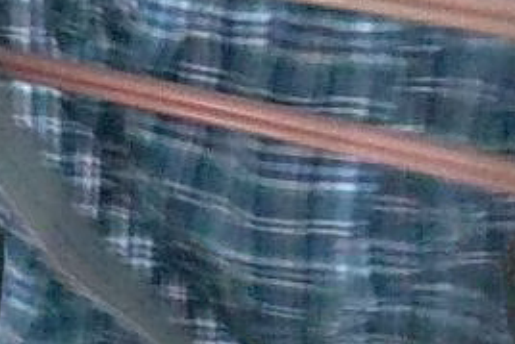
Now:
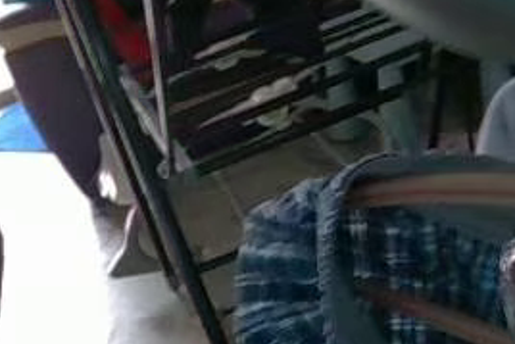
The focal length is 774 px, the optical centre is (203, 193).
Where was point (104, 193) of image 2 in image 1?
out of view
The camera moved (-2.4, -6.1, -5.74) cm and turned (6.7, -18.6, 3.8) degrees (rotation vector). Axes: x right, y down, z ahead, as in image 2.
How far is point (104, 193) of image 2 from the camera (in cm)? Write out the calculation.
In image 1: out of view, so can't triangulate
Depth by eye ≈ 155.2 cm
